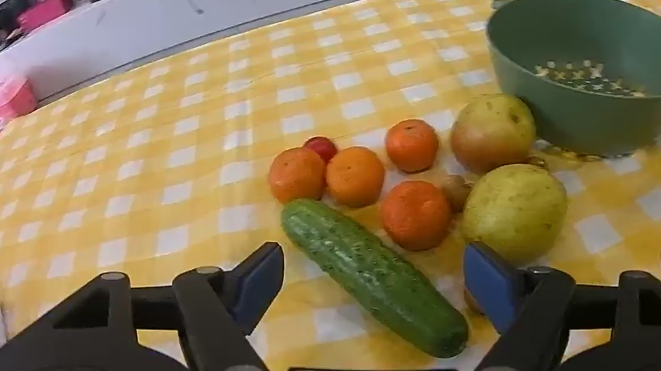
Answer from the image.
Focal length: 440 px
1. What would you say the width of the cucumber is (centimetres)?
3.6 cm
